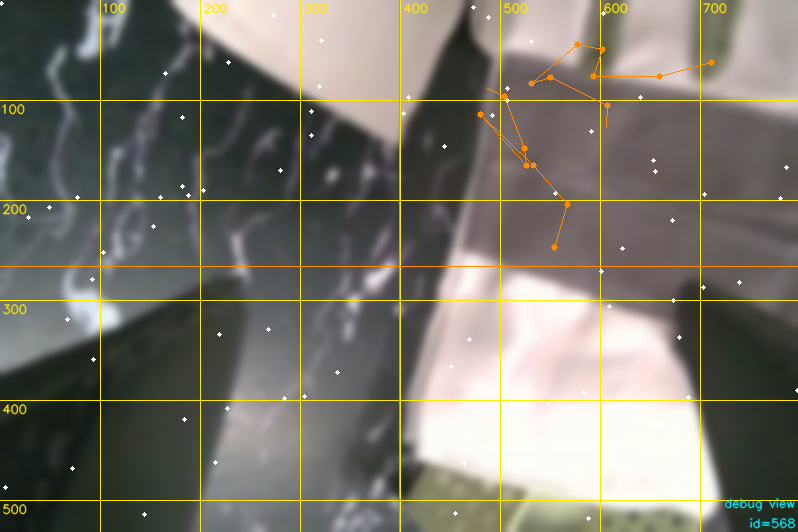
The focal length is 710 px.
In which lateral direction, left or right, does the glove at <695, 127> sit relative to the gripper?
I'm going with right.
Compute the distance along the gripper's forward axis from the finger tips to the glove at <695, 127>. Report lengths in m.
0.082 m more.
